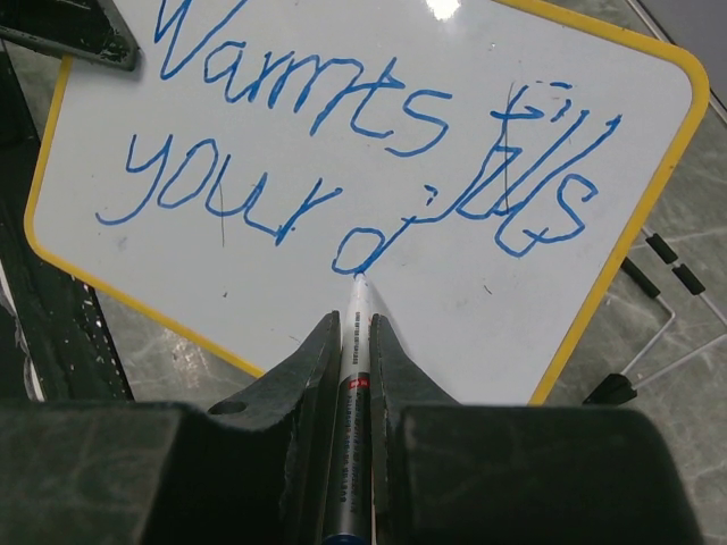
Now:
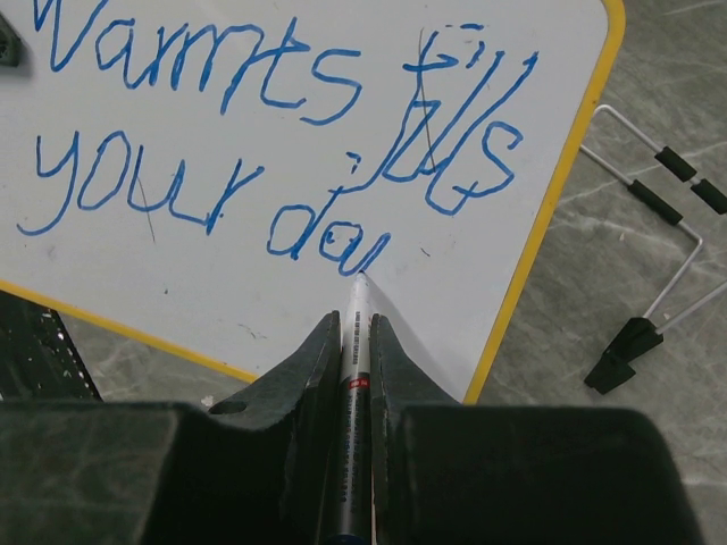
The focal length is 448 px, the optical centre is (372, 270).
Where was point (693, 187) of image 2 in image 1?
[674, 270]
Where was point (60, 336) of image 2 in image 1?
[98, 324]
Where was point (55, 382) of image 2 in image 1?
[87, 365]
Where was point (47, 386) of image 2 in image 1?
[79, 369]
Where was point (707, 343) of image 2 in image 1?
[671, 404]
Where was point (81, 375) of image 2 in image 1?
[113, 362]
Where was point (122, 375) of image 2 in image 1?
[152, 367]
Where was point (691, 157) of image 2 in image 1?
[671, 242]
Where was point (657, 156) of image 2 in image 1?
[647, 239]
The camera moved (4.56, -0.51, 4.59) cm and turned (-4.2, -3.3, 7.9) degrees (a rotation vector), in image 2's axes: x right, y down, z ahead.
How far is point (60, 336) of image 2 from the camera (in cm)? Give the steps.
Same point in image 1: (98, 324)
Lens distortion: small
With the camera's turn undone = (98, 324) rotated by (4.2, 3.3, -7.9) degrees = (142, 324)
Disparity in x = 142 − 60 = 82 px
Pixels from centre = 142 − 372 = -230 px
Depth = (focal length × move right − pixels from centre × move ahead) ÷ disparity = (448 × 4.56 − (-230) × 4.59) ÷ 82 = (2042.88 − (-1055.7)) ÷ 82 = 3098.58 ÷ 82 = 37.8 cm
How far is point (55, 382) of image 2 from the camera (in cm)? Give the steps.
Same point in image 1: (87, 365)
Lens distortion: small
With the camera's turn undone = (87, 365) rotated by (4.2, 3.3, -7.9) degrees = (139, 363)
Disparity in x = 139 − 55 = 84 px
Pixels from centre = 139 − 372 = -233 px
Depth = (focal length × move right − pixels from centre × move ahead) ÷ disparity = (448 × 4.56 − (-233) × 4.59) ÷ 84 = (2042.88 − (-1069.47)) ÷ 84 = 3112.35 ÷ 84 = 37.1 cm
